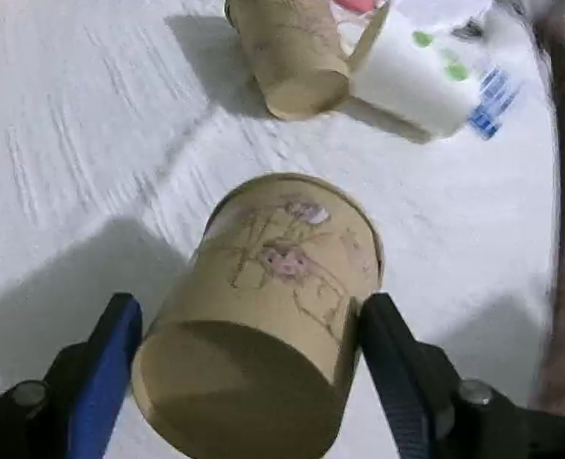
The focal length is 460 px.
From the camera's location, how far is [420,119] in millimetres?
291

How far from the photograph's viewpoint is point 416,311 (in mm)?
240

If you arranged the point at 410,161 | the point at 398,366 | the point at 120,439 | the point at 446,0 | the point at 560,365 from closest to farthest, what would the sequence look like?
1. the point at 398,366
2. the point at 120,439
3. the point at 410,161
4. the point at 446,0
5. the point at 560,365

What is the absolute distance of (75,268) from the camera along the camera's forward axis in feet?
0.653

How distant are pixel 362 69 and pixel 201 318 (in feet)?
0.713

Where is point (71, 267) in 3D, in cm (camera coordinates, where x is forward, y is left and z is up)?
(19.9, 9.8, -1.9)

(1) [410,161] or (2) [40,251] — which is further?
(1) [410,161]

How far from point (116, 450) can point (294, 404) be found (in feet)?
0.380

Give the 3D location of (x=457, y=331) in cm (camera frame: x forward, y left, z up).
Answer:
(24.2, -9.9, -5.9)

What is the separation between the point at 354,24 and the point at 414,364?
1.084 feet

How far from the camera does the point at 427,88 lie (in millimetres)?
268

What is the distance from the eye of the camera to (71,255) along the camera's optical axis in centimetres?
20.1

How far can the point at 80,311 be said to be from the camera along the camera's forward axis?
0.191 metres

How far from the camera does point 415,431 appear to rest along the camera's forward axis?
0.249ft

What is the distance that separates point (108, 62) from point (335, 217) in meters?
0.207

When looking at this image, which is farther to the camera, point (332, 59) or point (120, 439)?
point (332, 59)

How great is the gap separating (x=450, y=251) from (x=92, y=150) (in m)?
0.216

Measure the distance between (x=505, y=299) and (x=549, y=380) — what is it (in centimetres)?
65.3

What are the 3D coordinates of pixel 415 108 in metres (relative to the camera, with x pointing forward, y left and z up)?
(0.283, -0.088, 0.077)

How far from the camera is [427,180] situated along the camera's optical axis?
28.9 centimetres

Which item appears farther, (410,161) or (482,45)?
(482,45)

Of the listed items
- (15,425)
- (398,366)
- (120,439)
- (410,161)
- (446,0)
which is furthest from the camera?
(446,0)

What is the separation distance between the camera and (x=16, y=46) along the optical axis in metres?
0.249
